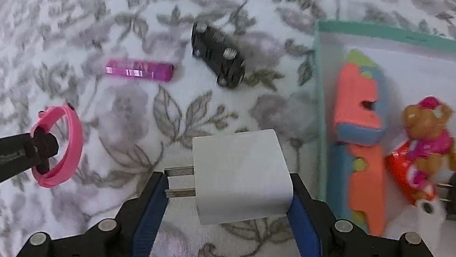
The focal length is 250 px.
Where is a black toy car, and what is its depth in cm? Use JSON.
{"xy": [218, 57], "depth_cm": 20.3}
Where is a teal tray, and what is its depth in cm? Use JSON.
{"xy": [317, 53], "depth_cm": 18.6}
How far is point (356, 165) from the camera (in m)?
0.150
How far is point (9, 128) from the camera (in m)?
0.243
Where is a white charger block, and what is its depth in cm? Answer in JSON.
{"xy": [238, 174], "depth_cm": 10.0}
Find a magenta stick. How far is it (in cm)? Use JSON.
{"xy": [139, 69], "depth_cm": 23.0}
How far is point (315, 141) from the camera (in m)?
0.184
